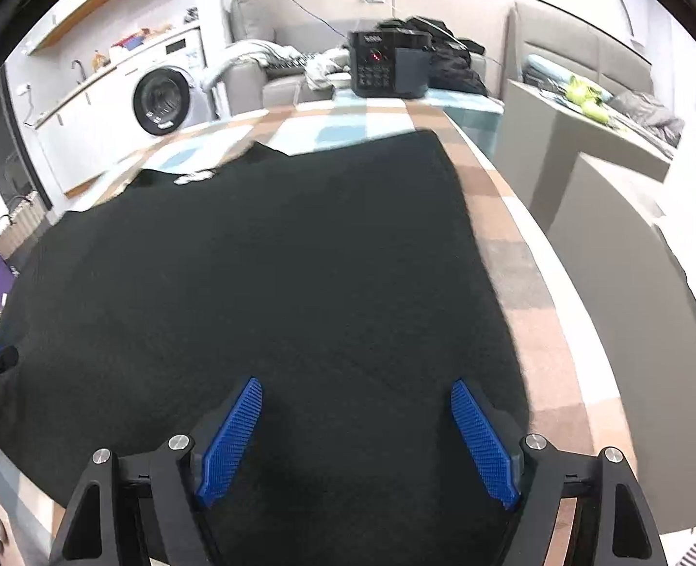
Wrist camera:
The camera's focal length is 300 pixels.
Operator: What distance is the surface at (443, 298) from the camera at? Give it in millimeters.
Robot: 143mm.
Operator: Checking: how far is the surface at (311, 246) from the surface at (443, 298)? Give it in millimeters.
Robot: 83mm.
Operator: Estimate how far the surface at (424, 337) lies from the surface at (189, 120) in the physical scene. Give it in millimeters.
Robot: 1982mm.
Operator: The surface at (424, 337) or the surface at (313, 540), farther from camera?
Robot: The surface at (424, 337).
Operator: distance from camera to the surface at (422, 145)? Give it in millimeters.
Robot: 230mm.
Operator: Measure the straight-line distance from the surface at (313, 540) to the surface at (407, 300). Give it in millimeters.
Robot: 116mm.
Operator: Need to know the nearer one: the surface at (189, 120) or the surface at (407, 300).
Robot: The surface at (407, 300).
